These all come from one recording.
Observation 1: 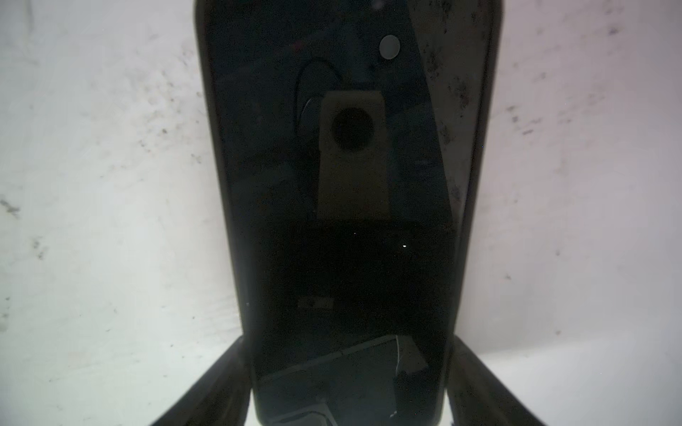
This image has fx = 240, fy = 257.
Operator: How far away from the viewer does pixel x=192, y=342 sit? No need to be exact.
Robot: approx. 103mm
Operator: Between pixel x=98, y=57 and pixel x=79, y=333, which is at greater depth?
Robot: pixel x=79, y=333
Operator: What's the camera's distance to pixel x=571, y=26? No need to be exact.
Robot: approx. 65mm
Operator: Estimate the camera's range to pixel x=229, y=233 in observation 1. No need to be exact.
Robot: approx. 82mm
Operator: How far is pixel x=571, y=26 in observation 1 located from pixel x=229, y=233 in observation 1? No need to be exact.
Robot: approx. 116mm
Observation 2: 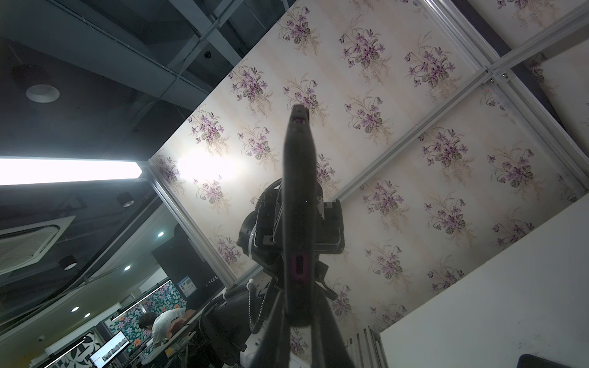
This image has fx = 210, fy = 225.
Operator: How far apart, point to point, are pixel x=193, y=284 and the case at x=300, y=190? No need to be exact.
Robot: approx. 949mm
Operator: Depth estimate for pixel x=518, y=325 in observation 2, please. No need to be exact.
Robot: approx. 410mm
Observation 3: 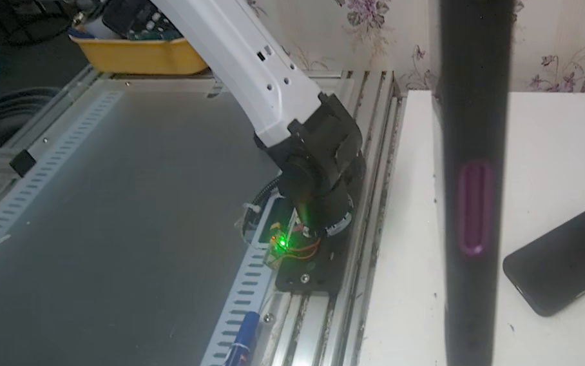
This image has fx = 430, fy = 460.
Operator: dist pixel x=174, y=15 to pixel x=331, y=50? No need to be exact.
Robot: approx. 389mm
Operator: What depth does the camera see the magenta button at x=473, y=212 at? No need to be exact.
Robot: approx. 67mm
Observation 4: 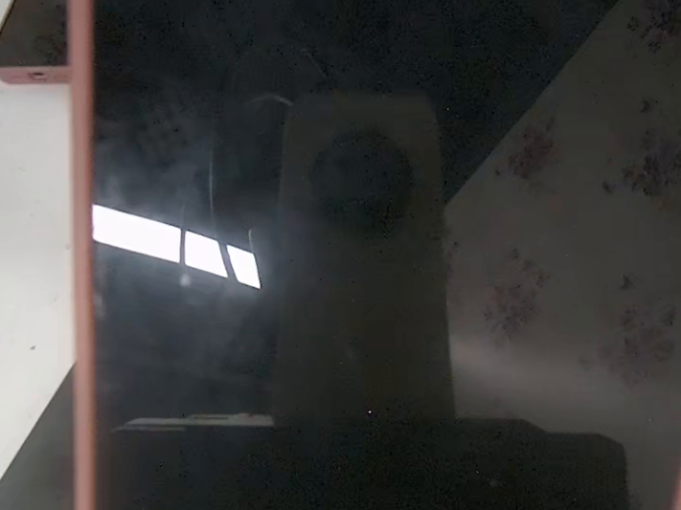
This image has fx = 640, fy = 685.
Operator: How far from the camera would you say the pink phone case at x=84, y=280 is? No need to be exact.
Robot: approx. 77mm
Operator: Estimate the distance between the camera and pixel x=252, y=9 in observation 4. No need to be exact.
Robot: approx. 71mm
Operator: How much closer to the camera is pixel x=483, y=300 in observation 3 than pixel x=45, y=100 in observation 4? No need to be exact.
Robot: 286mm
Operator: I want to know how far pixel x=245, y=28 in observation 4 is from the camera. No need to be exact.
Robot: approx. 71mm
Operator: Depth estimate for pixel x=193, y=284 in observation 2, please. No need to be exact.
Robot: approx. 828mm
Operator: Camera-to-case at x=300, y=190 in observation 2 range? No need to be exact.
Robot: approx. 64mm
